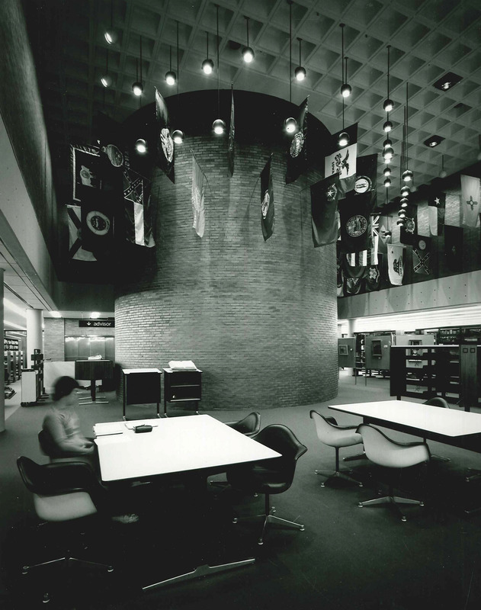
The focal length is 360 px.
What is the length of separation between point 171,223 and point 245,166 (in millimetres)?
2399

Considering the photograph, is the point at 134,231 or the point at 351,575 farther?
the point at 134,231

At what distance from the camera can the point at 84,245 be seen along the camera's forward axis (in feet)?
25.2

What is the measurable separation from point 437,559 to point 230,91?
389 inches

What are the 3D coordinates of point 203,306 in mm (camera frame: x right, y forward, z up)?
(-920, 9164, -29)

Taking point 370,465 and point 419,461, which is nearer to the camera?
point 419,461

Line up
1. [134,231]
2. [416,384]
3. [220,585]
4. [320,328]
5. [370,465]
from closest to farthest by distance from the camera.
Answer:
[220,585]
[370,465]
[134,231]
[320,328]
[416,384]

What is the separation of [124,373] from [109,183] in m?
4.27

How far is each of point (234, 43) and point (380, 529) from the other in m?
8.59

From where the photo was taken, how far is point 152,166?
9930mm

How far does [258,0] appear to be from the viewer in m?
6.55

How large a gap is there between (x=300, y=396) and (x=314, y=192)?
5150 mm

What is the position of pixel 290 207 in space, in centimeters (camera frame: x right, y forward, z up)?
(135, 980, 261)

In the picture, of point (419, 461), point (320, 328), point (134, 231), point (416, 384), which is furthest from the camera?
point (416, 384)

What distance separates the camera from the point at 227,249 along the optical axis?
363 inches

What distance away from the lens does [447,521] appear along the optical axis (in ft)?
11.4

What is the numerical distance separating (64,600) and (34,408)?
9098 mm

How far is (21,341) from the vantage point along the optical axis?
20.1 m

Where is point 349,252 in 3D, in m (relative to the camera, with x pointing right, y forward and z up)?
(2.58, 8.63, 1.24)

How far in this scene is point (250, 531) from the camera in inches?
131

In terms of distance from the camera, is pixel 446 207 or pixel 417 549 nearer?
pixel 417 549

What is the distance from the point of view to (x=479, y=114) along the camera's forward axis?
9.68m

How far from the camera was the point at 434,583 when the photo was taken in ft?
8.46
